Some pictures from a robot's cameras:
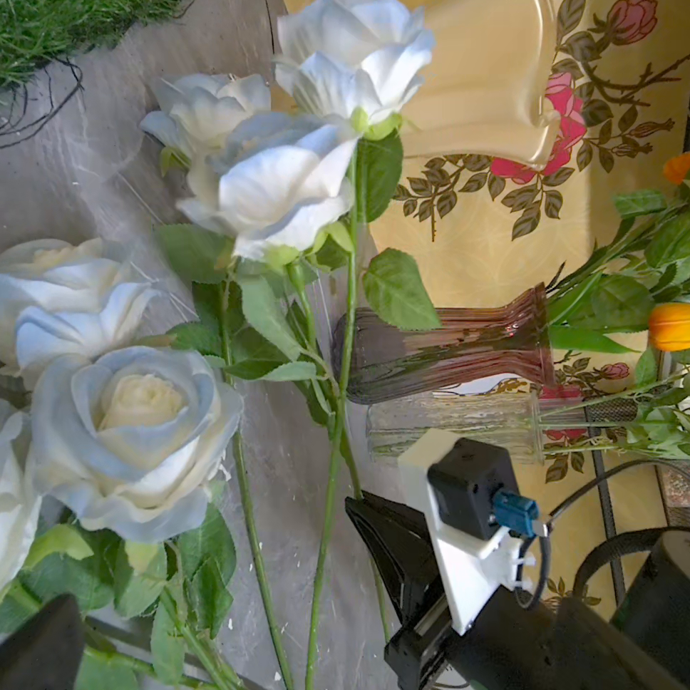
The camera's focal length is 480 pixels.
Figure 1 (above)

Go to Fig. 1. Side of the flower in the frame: left.
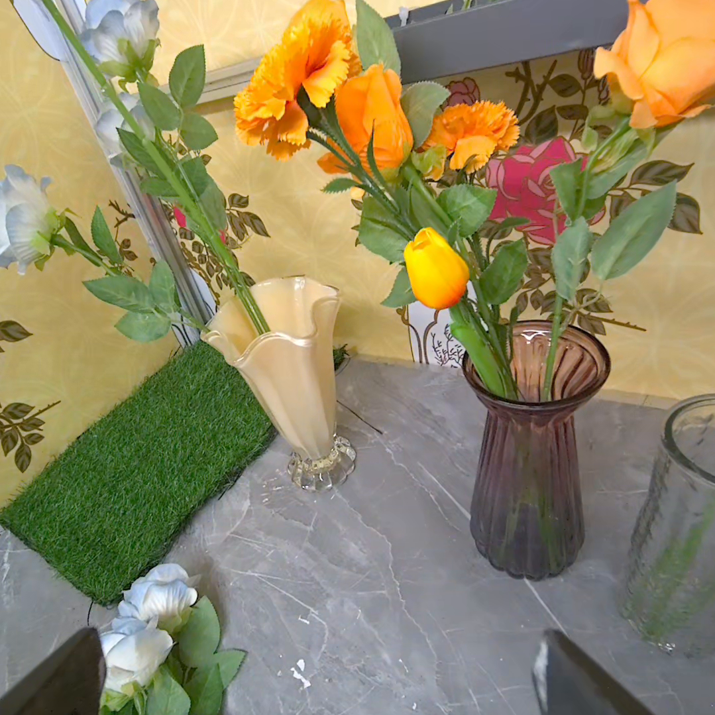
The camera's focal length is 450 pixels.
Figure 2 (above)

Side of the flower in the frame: right.
